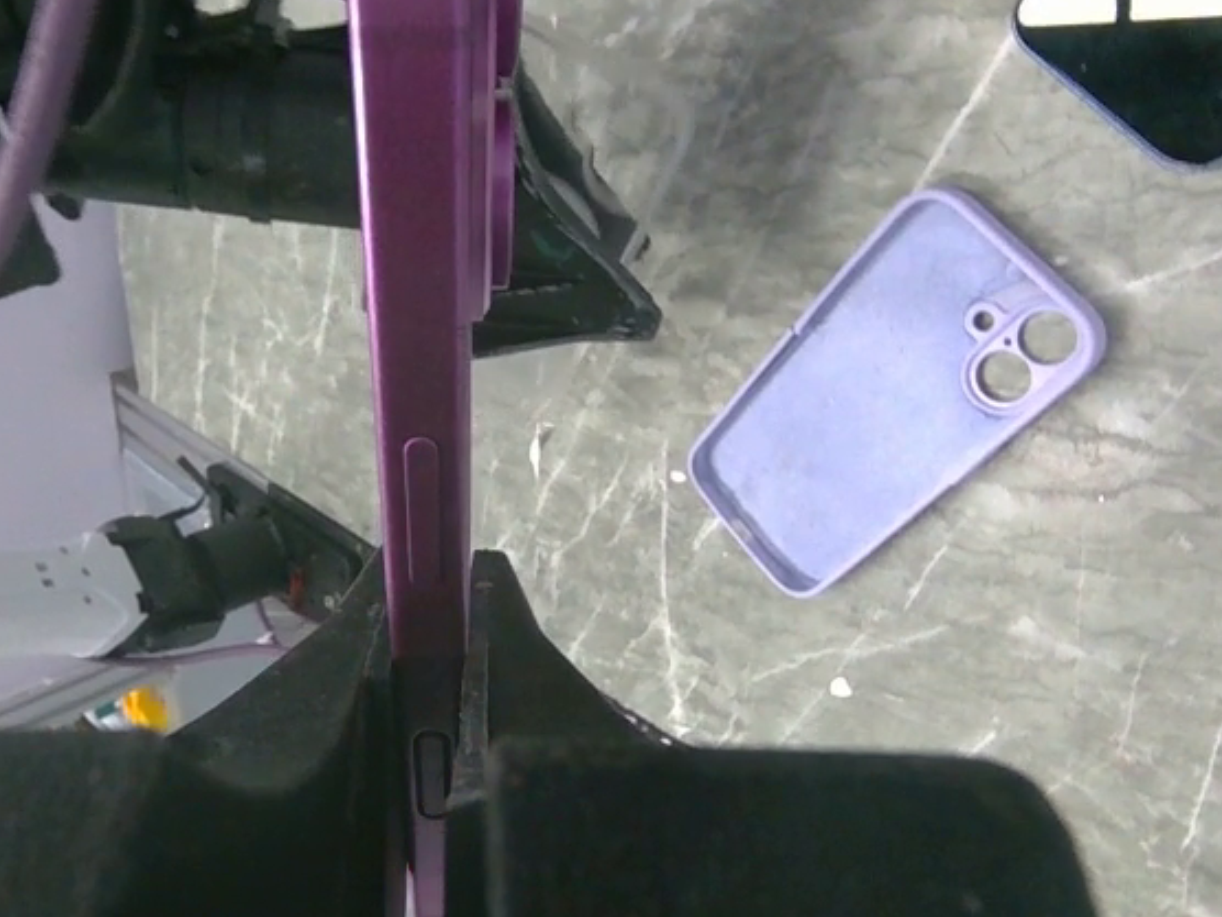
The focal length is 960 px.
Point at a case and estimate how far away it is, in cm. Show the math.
Pixel: (875, 407)
Edges: (811, 305), (962, 477)
Size in pixels = √((962 − 811)² + (477 − 305)²) = 229 px
Actual size ≈ 7.7 cm
Depth = focal length × actual size / size in pixels = 960 × 7.7 / 229 = 32.3 cm
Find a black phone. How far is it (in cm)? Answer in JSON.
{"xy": [1194, 20], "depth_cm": 23.7}
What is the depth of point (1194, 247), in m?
0.254
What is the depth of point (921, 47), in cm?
29.2
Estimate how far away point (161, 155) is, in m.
0.269
